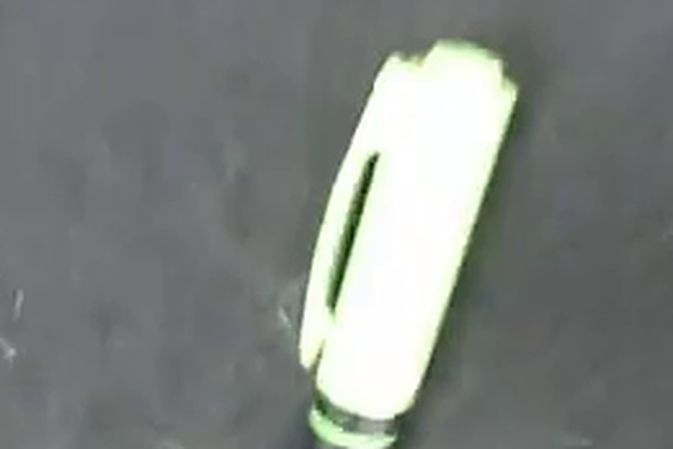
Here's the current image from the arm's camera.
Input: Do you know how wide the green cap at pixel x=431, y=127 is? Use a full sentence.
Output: The estimated width of the green cap at pixel x=431, y=127 is 1.7 cm.
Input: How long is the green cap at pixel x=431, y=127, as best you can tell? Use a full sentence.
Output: The real-world length of the green cap at pixel x=431, y=127 comes to approximately 4.4 cm.
